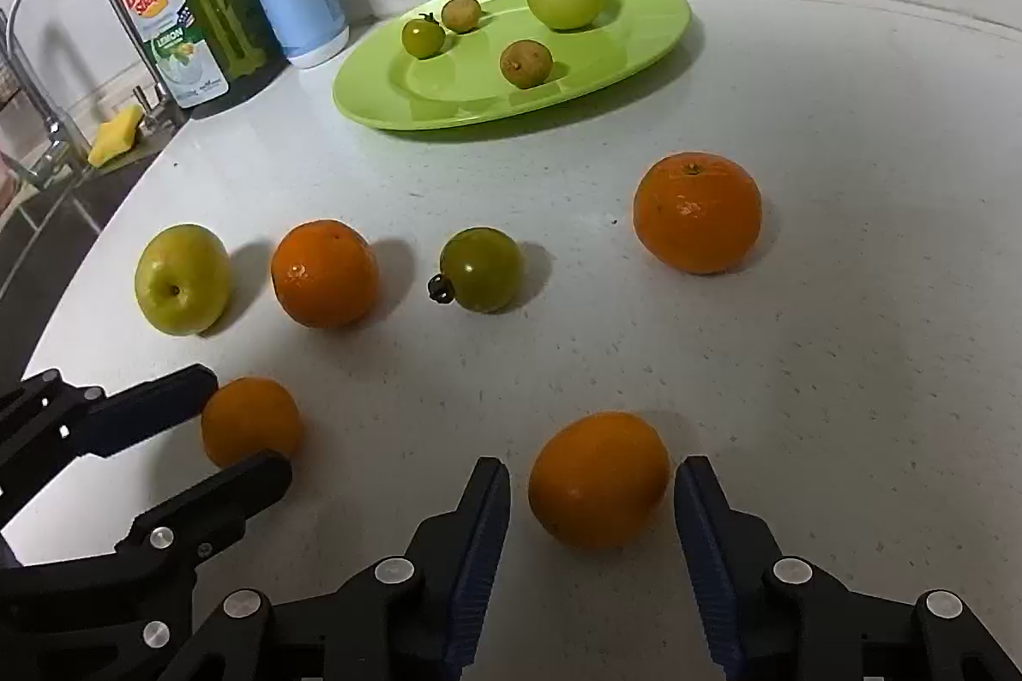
Of the orange at pixel 695,208 and the green apple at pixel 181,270, how many sit further left in the photo than the green apple: none or one?
Answer:
None
If the image were rotated 90 degrees counterclockwise, would the orange at pixel 695,208 be above or below the green apple?
Answer:
Above
